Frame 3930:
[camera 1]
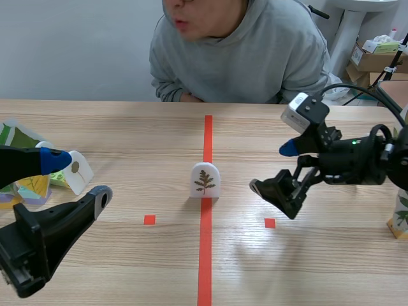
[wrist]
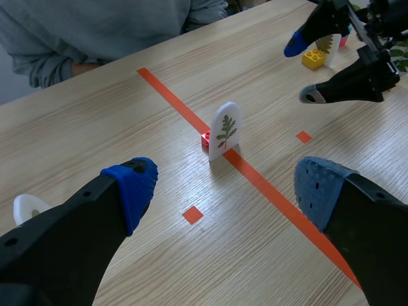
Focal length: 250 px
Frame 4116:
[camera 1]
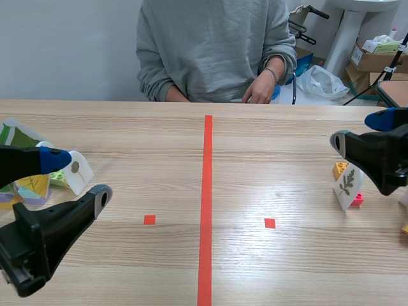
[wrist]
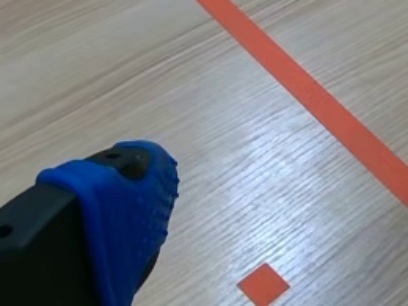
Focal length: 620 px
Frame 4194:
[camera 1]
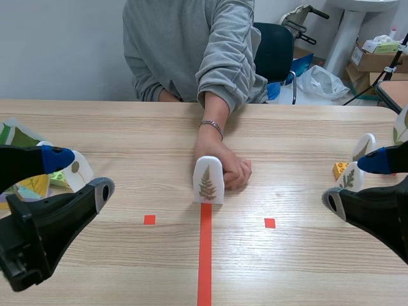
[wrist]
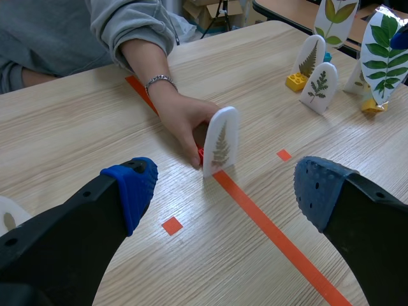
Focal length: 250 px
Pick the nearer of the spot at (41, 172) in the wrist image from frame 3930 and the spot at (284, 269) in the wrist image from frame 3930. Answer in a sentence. From the camera's viewpoint, the closer of the spot at (41, 172) in the wrist image from frame 3930 and the spot at (284, 269) in the wrist image from frame 3930 is the spot at (284, 269) in the wrist image from frame 3930.
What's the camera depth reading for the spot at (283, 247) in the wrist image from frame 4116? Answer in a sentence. Measured from the camera, the spot at (283, 247) in the wrist image from frame 4116 is 33.5 centimetres away.
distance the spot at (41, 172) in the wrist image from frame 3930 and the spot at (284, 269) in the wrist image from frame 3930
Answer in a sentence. The distance separating the spot at (41, 172) in the wrist image from frame 3930 and the spot at (284, 269) in the wrist image from frame 3930 is roughly 35.9 centimetres.
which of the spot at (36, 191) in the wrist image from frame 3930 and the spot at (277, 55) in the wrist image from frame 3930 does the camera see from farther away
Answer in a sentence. Depth comparison of the spot at (36, 191) in the wrist image from frame 3930 and the spot at (277, 55) in the wrist image from frame 3930: the farther is the spot at (277, 55) in the wrist image from frame 3930.
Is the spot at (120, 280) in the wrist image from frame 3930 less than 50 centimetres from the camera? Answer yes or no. Yes.
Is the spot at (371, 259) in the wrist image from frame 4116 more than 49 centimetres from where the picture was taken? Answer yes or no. No.
